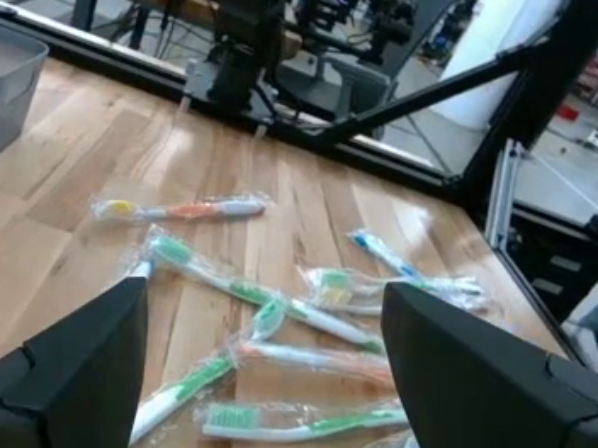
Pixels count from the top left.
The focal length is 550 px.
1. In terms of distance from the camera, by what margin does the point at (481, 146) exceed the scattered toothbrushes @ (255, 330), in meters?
0.411 metres
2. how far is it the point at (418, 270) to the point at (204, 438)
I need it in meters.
0.330 metres
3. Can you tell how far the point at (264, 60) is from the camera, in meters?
0.718 metres
